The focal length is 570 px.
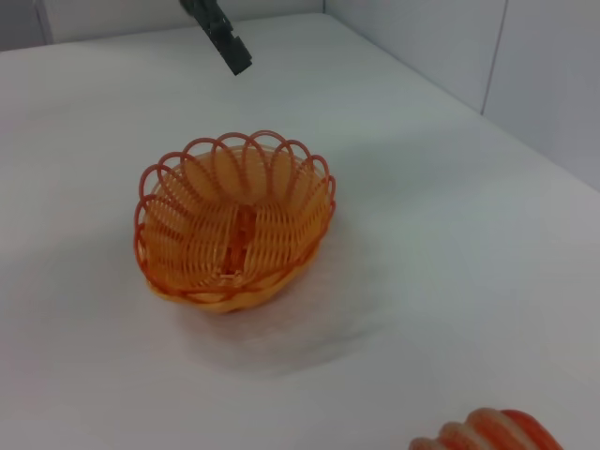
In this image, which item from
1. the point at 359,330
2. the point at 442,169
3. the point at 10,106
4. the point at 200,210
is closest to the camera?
the point at 359,330

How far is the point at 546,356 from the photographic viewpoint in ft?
1.118

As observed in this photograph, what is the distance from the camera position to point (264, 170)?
446 mm

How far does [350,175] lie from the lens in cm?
50.2

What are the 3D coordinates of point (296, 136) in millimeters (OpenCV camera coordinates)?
(-9, -89, 561)

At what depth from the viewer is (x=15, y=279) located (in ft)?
1.273

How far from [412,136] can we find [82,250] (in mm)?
324

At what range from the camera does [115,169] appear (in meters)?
0.506

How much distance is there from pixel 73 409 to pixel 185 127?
1.088 feet

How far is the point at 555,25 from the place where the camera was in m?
0.483

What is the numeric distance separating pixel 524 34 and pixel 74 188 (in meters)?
0.418

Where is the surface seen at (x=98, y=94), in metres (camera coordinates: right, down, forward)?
(-0.229, -0.146, 0.633)

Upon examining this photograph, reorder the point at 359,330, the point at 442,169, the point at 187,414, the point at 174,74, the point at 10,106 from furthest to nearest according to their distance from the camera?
the point at 174,74 > the point at 10,106 > the point at 442,169 > the point at 359,330 > the point at 187,414

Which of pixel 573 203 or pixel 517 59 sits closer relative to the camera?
pixel 573 203

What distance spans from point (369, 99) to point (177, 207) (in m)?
0.299

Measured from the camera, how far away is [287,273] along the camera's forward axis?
1.181 ft

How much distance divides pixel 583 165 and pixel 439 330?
24.1 cm

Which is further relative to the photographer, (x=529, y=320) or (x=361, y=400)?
(x=529, y=320)

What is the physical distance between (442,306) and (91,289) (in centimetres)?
23.3

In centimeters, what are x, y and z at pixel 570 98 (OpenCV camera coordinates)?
(22.6, -10.9, 49.0)

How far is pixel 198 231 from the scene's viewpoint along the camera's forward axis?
410mm

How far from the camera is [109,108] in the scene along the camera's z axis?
0.605 m
